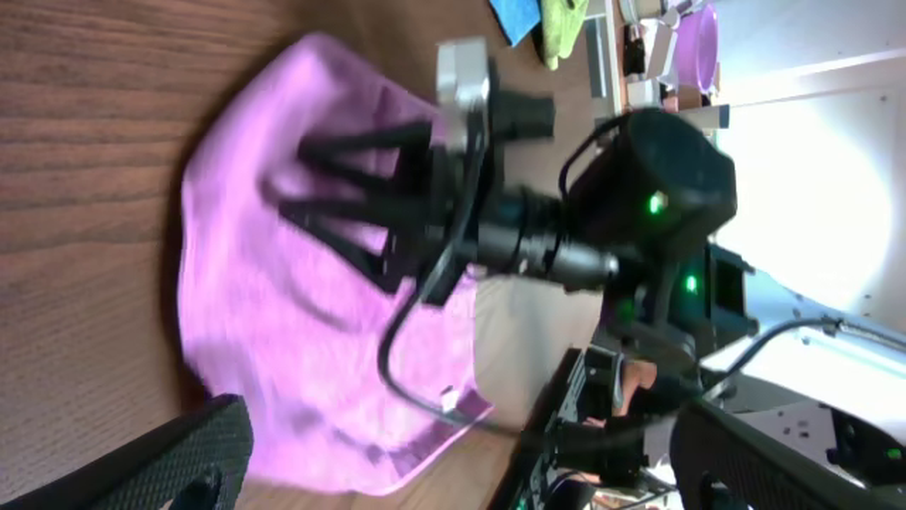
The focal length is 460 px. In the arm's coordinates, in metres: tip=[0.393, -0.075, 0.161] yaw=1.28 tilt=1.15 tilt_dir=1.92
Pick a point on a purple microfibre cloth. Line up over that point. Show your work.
Purple microfibre cloth: at (285, 316)
Spot straight below the gripper: (67, 362)
Error right in the picture: about 0.105 m
Error up in the picture: about 0.017 m
Picture right, in the arm's axes = (cos(yaw), sin(yaw)) = (cos(1.28), sin(1.28)) = (0.287, 0.958)
Picture up, in the arm's axes = (-sin(yaw), cos(yaw)) = (-0.958, 0.287)
Move = error right * picture right + error up * picture up = 0.105 * (0.287, 0.958) + 0.017 * (-0.958, 0.287) = (0.014, 0.105) m
New position = tip + move = (0.393, -0.075) + (0.014, 0.105) = (0.407, 0.030) m
Distance to move = sqrt(0.014^2 + 0.105^2) = 0.106 m
Lined up before moving (within 0.02 m)? 0.106 >= 0.02, so no
